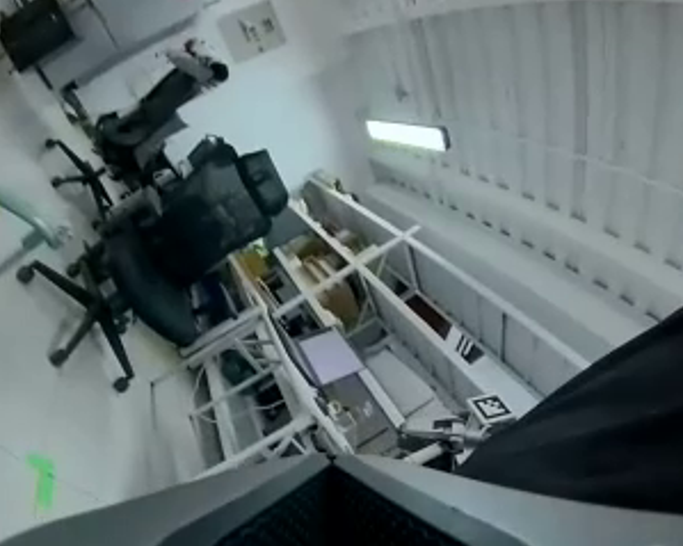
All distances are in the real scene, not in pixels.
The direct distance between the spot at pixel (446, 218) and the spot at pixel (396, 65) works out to 1.70 metres.
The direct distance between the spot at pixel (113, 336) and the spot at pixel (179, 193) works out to 0.72 metres.
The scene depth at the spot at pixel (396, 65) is 3.21 metres.
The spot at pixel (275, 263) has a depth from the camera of 3.31 metres.
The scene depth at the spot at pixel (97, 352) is 1.33 metres.
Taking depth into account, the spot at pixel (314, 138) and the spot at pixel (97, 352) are 3.42 metres apart.
